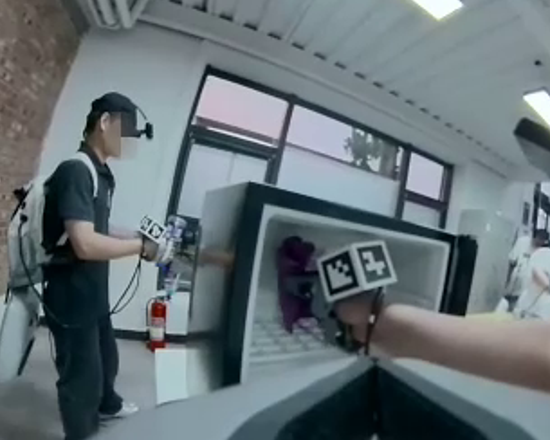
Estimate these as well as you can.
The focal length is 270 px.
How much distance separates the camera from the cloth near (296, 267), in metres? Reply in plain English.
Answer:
The depth is 0.46 m.
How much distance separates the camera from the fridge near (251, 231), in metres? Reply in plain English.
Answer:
The depth is 0.28 m.
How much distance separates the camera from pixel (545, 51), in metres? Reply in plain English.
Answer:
The depth is 1.08 m.
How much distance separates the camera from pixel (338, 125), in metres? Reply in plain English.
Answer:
The depth is 2.79 m.
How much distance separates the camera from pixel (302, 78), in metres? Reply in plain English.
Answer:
The depth is 2.36 m.
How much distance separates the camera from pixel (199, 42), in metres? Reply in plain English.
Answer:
The depth is 2.20 m.
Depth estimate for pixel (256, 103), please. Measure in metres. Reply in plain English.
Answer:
It's roughly 2.58 m from the lens.
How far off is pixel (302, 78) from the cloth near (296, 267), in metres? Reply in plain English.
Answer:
Approximately 2.35 m.
